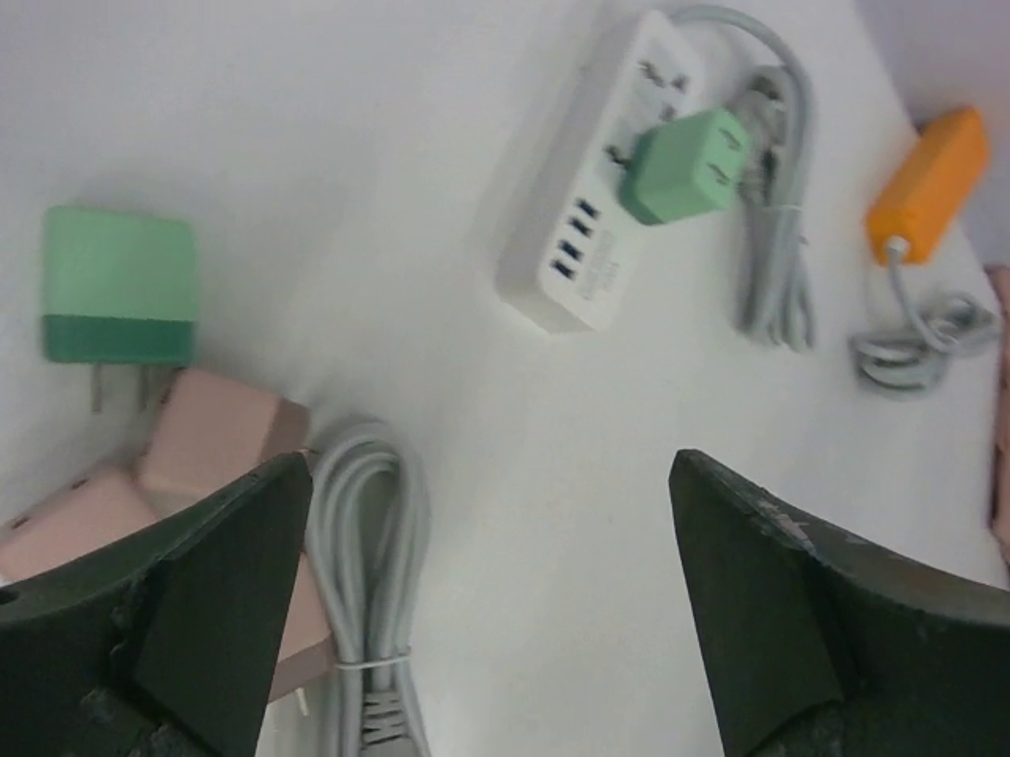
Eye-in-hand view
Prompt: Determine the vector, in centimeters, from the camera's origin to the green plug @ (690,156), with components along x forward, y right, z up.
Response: 28.3, 8.0, 9.3

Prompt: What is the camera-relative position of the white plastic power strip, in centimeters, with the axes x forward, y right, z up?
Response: 29.7, 3.1, 5.3

